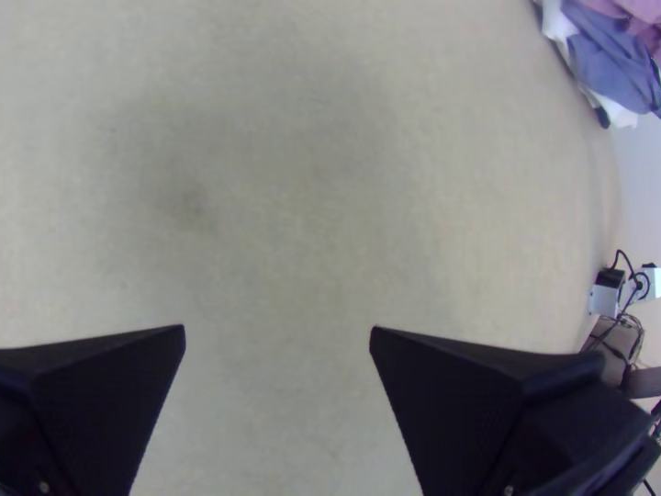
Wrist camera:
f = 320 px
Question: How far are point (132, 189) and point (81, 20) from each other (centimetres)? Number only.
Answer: 13.1

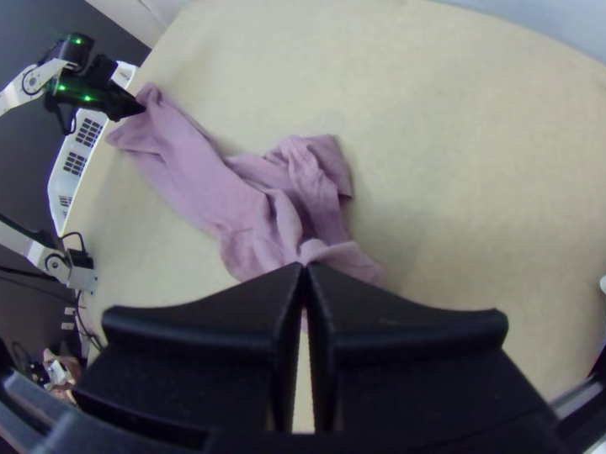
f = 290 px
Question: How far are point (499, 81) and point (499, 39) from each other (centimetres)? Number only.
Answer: 6.8

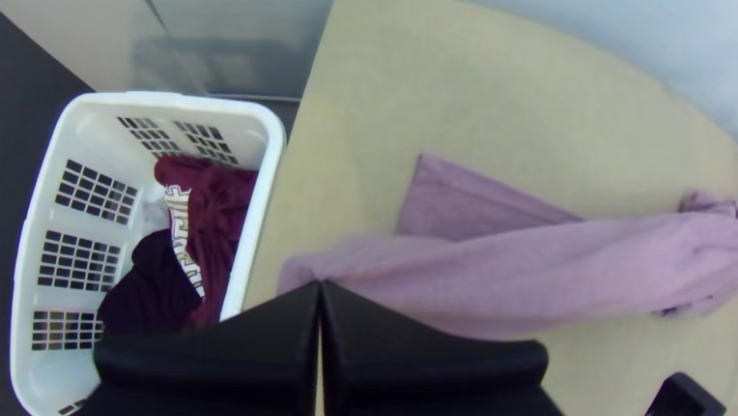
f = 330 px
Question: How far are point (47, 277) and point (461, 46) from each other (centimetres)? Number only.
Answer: 72.9

